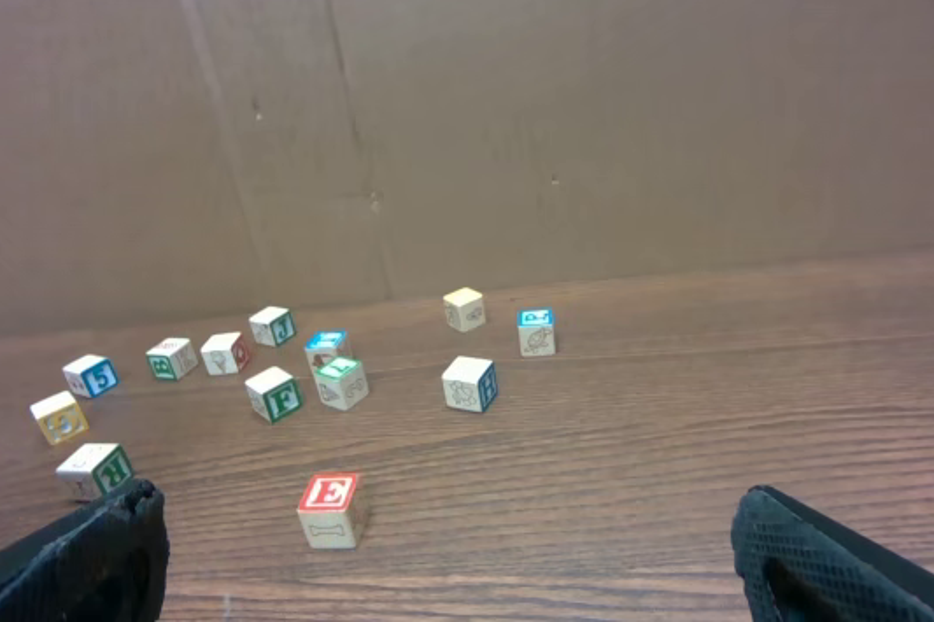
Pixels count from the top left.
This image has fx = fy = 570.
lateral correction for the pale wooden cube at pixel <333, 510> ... left
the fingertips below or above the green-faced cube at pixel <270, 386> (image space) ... below
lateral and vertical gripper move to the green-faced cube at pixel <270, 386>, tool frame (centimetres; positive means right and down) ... -15.6, 17.8
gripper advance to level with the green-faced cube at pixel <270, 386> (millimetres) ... 314
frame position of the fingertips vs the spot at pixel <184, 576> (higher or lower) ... higher
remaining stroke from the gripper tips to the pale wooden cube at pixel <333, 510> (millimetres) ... 173
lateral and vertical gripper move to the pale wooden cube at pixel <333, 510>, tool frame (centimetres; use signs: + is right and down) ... -7.5, 17.0
